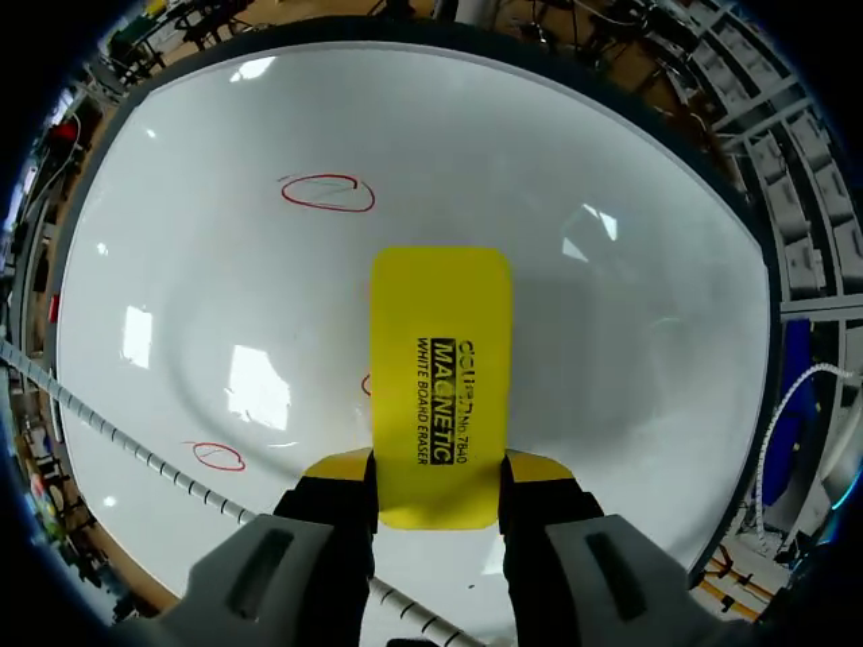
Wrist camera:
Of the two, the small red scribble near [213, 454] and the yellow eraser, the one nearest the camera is the yellow eraser.
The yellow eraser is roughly 42 millimeters across.
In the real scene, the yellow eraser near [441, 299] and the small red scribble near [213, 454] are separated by 161 millimeters, point to point.
